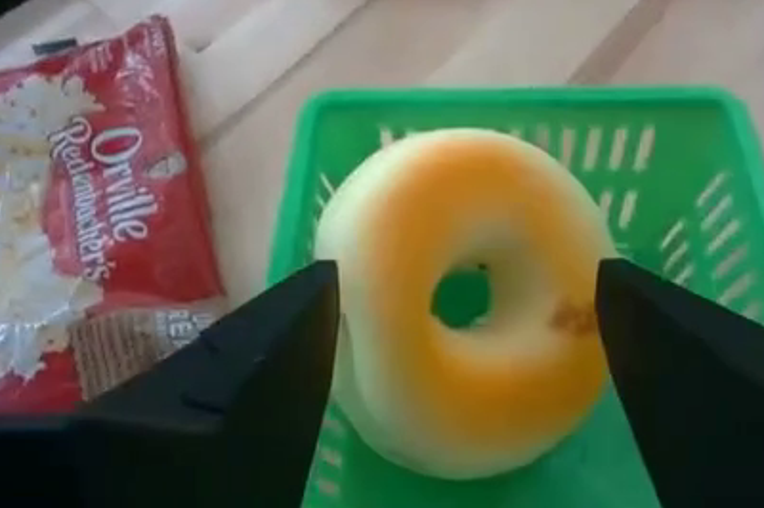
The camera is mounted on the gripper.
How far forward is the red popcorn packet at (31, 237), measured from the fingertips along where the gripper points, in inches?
Approx. 2.9 inches.
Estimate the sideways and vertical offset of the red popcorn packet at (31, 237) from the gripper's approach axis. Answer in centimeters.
Left 12.8 centimeters, down 2.7 centimeters.
